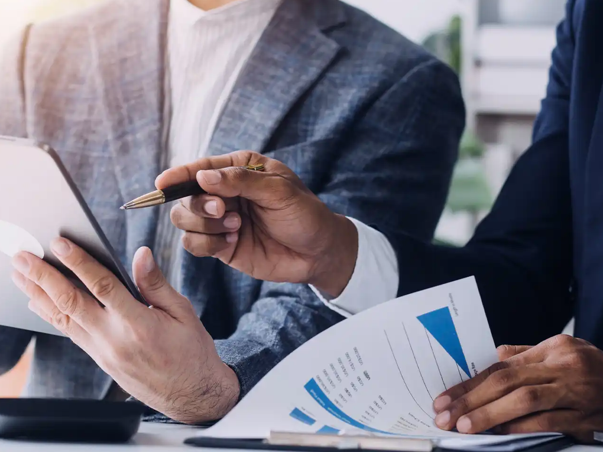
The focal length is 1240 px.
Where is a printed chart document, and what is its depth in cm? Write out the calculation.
Location: (376, 372)
Opposite edges: (204, 435), (490, 331)
Size in the image = √((490 − 204)² + (435 − 331)²) = 304 px
Physical size ≈ 26.4 cm
Depth = focal length × physical size / size in the image = 1240 × 26.4 / 304 = 107.7 cm
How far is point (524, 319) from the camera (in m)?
1.49
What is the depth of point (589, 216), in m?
1.46
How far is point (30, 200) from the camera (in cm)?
104.3
